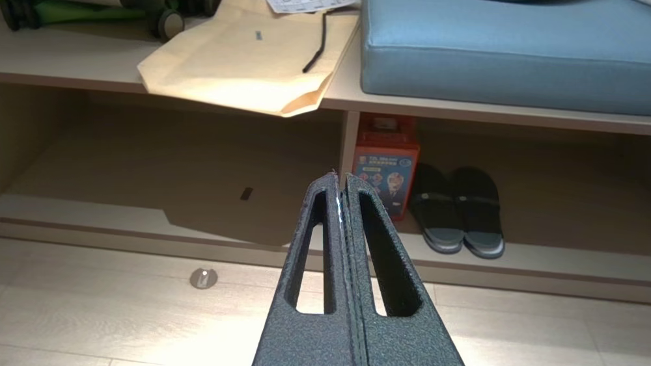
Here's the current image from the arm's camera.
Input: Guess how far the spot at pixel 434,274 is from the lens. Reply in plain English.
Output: The spot at pixel 434,274 sits about 0.913 m away.
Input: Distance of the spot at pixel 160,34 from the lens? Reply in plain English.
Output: Roughly 0.773 m.
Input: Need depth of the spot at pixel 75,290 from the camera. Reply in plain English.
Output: Looks like 0.845 m.
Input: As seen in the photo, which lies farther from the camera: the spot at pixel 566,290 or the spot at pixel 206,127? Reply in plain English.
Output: The spot at pixel 206,127 is the farther one.
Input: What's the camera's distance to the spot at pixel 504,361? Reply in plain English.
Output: Looks like 0.806 m.
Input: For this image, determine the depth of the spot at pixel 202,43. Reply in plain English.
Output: I'd estimate 0.768 m.
